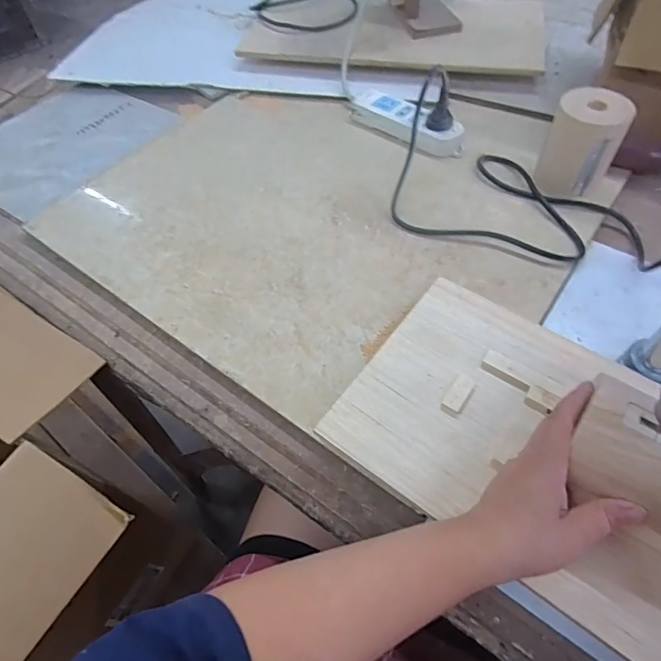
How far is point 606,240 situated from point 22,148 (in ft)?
2.753

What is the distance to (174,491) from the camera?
1.062 meters

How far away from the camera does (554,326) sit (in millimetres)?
474

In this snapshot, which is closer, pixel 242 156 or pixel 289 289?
pixel 289 289

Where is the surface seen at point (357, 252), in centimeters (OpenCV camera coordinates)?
(3.2, -9.2, 53.4)

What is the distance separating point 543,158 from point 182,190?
46.6cm

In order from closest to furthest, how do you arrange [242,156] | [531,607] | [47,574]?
[531,607]
[47,574]
[242,156]

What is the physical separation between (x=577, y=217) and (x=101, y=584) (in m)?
0.823

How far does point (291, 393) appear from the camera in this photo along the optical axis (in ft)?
1.417

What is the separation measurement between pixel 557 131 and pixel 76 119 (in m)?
0.714

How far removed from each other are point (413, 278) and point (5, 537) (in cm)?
47.1

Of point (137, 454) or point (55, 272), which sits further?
point (137, 454)

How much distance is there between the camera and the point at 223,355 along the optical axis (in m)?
0.458

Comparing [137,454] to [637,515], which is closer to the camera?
[637,515]

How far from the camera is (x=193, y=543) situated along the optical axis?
0.864m

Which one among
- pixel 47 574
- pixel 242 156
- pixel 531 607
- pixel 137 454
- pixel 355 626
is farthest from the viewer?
pixel 137 454

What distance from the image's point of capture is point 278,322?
482 millimetres

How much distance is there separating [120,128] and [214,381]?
20.58 inches

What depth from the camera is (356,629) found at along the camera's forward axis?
0.262 metres

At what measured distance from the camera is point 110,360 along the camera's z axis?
511mm

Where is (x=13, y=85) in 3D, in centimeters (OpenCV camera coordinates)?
(-147.9, -114.4, 211.1)

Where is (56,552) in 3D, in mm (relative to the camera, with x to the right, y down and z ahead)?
(-257, 208, 425)

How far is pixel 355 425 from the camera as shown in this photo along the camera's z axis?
38.5cm
